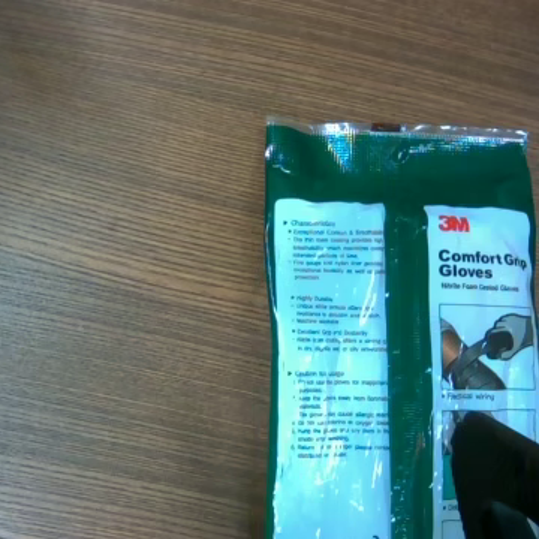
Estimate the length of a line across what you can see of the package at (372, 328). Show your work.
Actual size: about 12.7 cm
Endpoints: (273, 329), (537, 328)
Size in pixels = sqrt((537 - 273)^2 + (329 - 328)^2) = 264 px
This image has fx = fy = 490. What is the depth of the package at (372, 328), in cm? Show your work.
Distance from the camera = focal length * actual size / size in pixels = 490 * 12.7 / 264 = 23.6 cm
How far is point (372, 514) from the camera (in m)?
0.21
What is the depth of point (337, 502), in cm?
21.0
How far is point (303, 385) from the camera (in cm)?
21.7
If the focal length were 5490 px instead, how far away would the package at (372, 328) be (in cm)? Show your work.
Distance from the camera = focal length * actual size / size in pixels = 5490 * 12.7 / 264 = 264.1 cm
